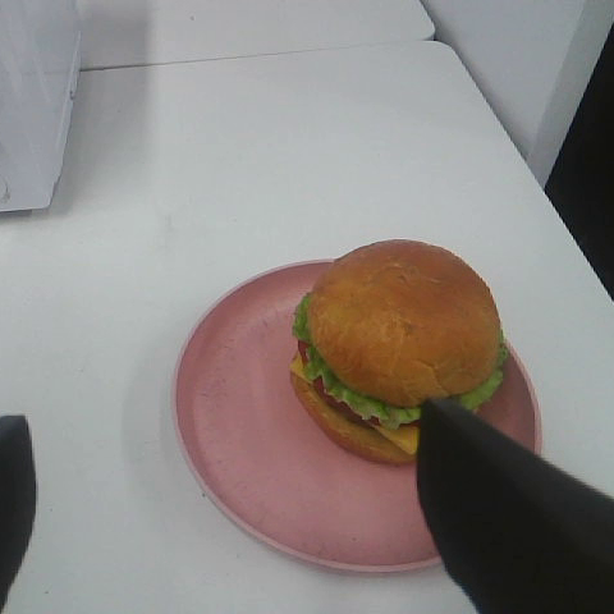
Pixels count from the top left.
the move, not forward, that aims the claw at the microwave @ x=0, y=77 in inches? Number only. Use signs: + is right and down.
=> [-5.7, -2.1]
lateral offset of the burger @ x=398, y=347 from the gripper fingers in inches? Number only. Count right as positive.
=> +3.6
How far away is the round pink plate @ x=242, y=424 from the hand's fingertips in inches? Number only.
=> 11.0
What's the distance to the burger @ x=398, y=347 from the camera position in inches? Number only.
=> 12.6
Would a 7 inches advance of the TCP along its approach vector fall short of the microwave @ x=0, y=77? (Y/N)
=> Y
